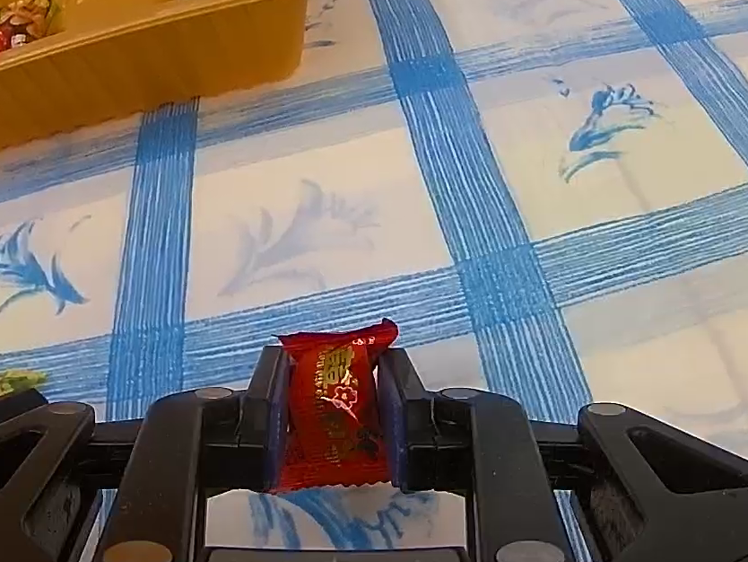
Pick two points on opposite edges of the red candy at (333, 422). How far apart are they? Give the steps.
Physical size ≈ 3.3 cm
Endpoints: (332, 487), (336, 333)
Size in the image = √((336 - 332)² + (487 - 333)²) = 154 px
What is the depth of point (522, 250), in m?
0.21
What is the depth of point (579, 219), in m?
0.21
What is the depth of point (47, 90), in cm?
27.0
